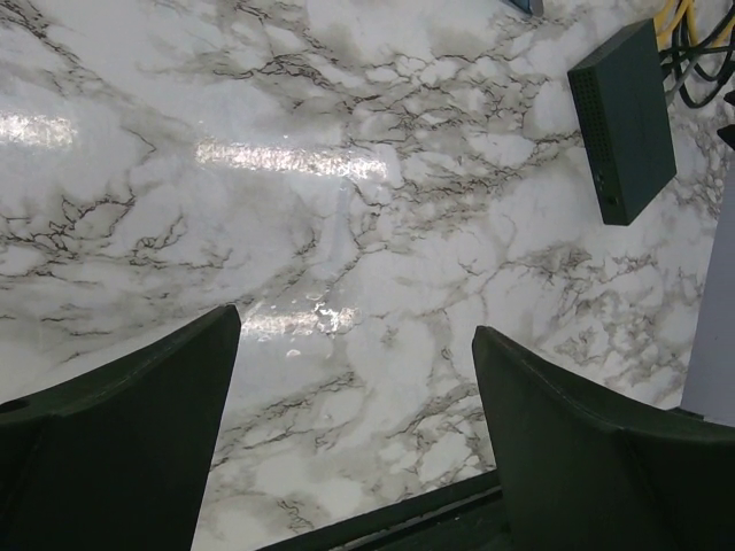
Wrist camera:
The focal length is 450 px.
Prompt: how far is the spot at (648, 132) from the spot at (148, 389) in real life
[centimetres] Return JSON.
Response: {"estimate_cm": 48.4}

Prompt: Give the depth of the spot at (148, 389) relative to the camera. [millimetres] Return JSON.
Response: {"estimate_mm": 94}

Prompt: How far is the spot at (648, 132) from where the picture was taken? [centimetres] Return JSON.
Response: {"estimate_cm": 42.5}

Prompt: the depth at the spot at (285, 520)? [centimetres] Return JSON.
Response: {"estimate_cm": 30.5}

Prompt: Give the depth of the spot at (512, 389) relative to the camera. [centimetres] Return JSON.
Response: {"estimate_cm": 10.7}

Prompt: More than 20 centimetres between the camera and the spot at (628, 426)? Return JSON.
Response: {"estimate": false}

